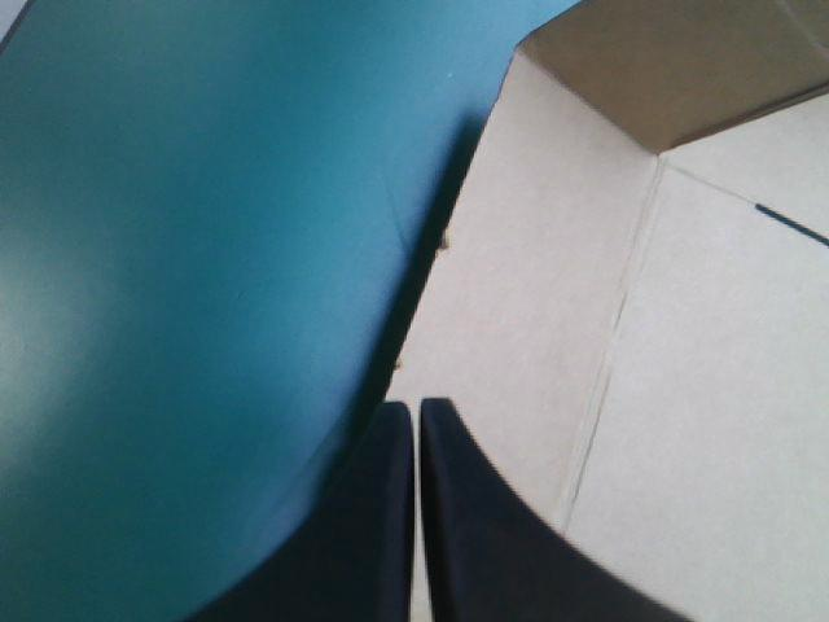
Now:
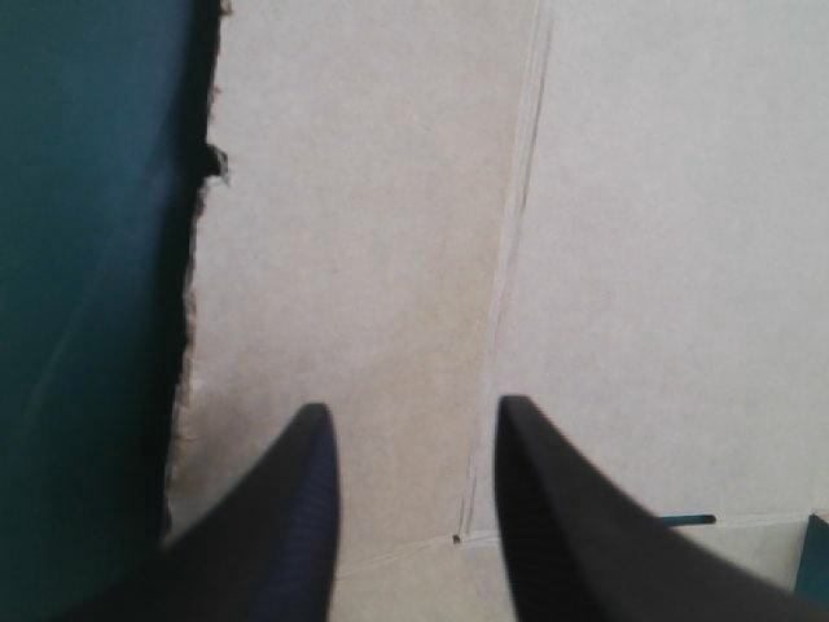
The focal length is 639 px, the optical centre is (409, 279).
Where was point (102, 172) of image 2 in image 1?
[303, 434]
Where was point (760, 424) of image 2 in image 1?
out of view
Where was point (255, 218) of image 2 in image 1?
hidden
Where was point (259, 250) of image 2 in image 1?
hidden
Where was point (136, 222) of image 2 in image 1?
[313, 466]
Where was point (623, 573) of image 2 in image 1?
on the gripper
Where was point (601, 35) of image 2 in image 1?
[647, 386]
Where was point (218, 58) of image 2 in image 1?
[385, 392]
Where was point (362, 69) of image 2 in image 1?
[467, 400]
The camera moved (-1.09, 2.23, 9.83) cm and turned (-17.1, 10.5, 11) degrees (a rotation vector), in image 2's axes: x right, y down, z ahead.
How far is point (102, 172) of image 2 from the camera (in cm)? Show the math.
In image 1: (303, 434)
Lens distortion: small
With the camera's turn undone = (303, 434) rotated by (17.1, -10.5, -11) degrees = (197, 272)
Parallax in y = 272 − 172 = 100 px
Pixels from centre = 272 − 279 = -7 px
Depth = (focal length × move down − pixels from centre × move ahead) / parallax = (639 × 2.23 − (-7) × 9.83) / 100 = (1424.97 − (-68.81)) / 100 = 1493.78 / 100 = 14.9 cm
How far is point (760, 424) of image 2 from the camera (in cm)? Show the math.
In image 1: out of view, so can't triangulate
Estimated depth ≈ 26.5 cm
